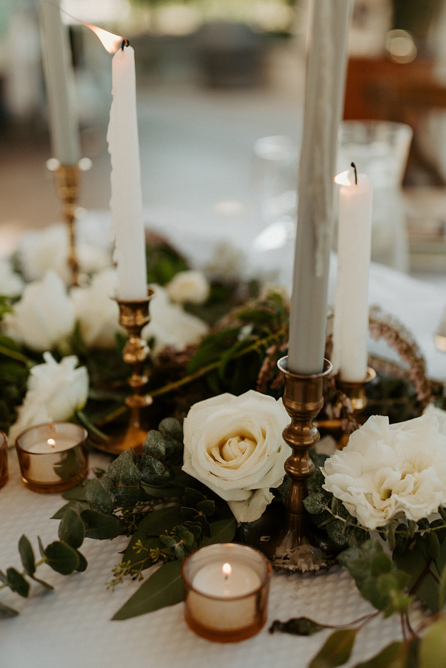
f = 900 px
<question>How far away does the amber glass votive holder at x=226, y=592 sit from the point where this was shot?</question>
<answer>The amber glass votive holder at x=226, y=592 sits 21.6 in from the camera.</answer>
<question>What is the depth value of the green leaf at x=155, y=592?</question>
<answer>The z-distance from the camera to the green leaf at x=155, y=592 is 22.6 in.</answer>
<question>the point at x=136, y=310 or the point at x=252, y=504 nearer to camera</question>
<answer>Of the point at x=136, y=310 and the point at x=252, y=504, the shallower in depth is the point at x=252, y=504.</answer>
<question>How far off is the brass candlestick holder at x=299, y=467 from whoever took this picture?</question>
<answer>The estimated depth of the brass candlestick holder at x=299, y=467 from the camera is 23.2 in.</answer>
<question>Quick one: depth of the point at x=101, y=556?</question>
<answer>The point at x=101, y=556 has a depth from the camera of 24.3 in.</answer>
<question>If you measured straight from the amber glass votive holder at x=226, y=592 to the green leaf at x=155, y=592 with a ruler, what would you get?</question>
<answer>The distance from the amber glass votive holder at x=226, y=592 to the green leaf at x=155, y=592 is 2.0 in.</answer>
<question>What's the camera's distance to the point at x=429, y=434?</question>
<answer>The distance from the camera to the point at x=429, y=434 is 23.4 in.</answer>
